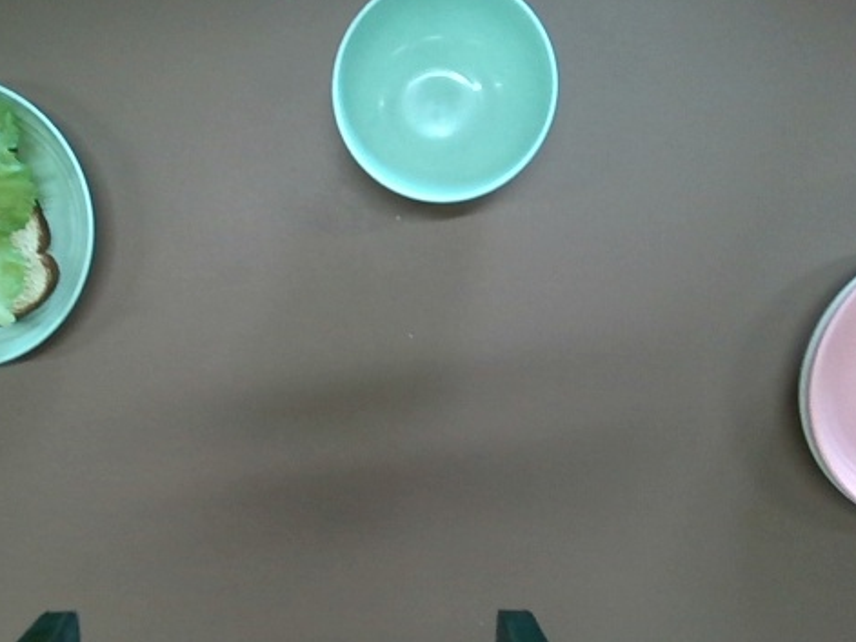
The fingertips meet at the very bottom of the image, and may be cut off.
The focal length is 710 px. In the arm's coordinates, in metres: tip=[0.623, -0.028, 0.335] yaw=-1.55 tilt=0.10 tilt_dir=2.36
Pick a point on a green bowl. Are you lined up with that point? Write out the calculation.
Green bowl: at (444, 71)
Spot straight below the gripper: (353, 373)
Gap right in the image ≈ 0.063 m
Gap up in the image ≈ 0.200 m
Image right, in the arm's axes = (cos(yaw), sin(yaw)) = (cos(-1.55), sin(-1.55)) = (0.021, -1.000)
Image up, in the arm's axes = (-sin(yaw), cos(yaw)) = (1.000, 0.021)
Move = gap right × image right + gap up × image up = 0.063 × (0.021, -1.000) + 0.200 × (1.000, 0.021) = (0.201, -0.059) m
Goal = tip + move = (0.623, -0.028) + (0.201, -0.059) = (0.824, -0.087) m
Length of the move = √(0.201² + (-0.059)²) = 0.209 m
Lined up (within 0.02 m)? 0.209 ≥ 0.02, so no
